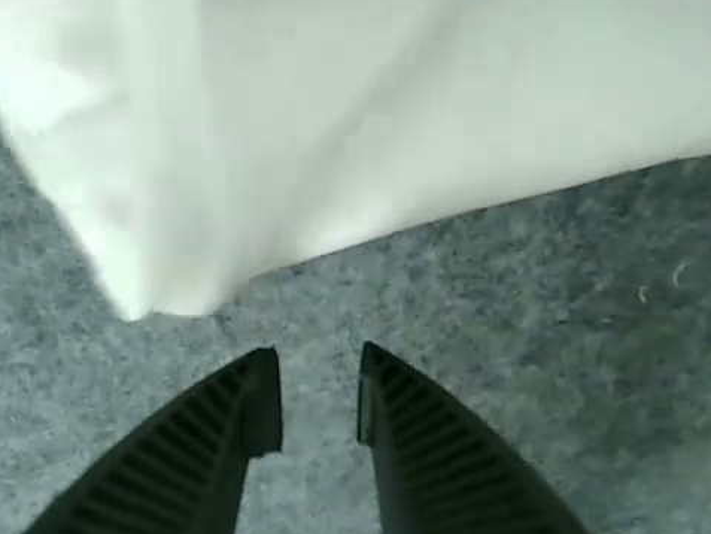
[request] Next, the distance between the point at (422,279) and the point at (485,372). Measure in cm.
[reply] about 3.6 cm
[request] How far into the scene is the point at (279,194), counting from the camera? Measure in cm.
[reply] about 13.5 cm
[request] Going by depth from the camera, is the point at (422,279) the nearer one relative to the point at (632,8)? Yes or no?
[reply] no
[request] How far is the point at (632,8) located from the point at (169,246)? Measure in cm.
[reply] about 10.0 cm
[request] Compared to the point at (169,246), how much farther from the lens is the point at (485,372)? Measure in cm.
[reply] about 3.6 cm
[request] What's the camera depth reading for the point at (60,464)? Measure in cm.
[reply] about 17.6 cm
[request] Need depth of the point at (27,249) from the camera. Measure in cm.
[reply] about 13.8 cm
